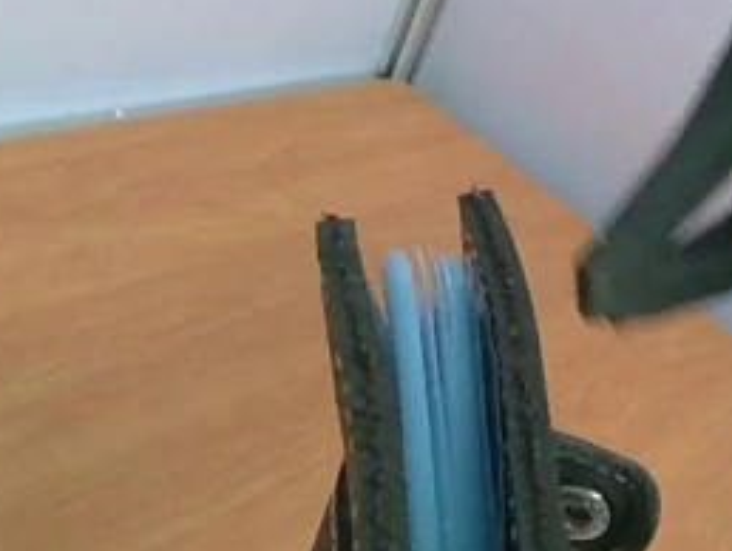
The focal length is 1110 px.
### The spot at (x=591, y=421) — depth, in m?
0.682

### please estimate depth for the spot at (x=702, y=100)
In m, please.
0.206

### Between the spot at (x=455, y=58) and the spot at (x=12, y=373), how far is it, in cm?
55.3

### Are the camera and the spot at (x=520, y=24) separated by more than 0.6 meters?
yes

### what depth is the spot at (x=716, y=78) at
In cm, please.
20.7

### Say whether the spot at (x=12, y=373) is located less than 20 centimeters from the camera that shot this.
no

